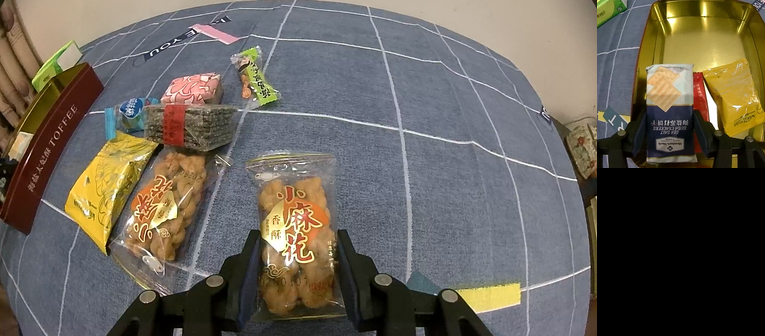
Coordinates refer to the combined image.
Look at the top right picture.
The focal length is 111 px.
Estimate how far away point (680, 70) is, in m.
0.110
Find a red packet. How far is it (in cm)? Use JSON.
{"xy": [700, 94], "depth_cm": 13.3}
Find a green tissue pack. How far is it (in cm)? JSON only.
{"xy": [603, 10], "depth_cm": 19.9}
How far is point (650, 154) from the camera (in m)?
0.099
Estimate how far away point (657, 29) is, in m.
0.172
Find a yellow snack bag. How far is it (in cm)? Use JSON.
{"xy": [735, 96], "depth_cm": 11.7}
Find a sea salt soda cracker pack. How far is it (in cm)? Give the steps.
Location: (670, 109)
Opposite edges: (646, 114), (692, 112)
Apparent size = sqrt((692 - 646)^2 + (114 - 112)^2) = 46 px
Physical size: about 4.7 cm
Distance = focal length * physical size / apparent size = 111 * 4.7 / 46 = 11.3 cm
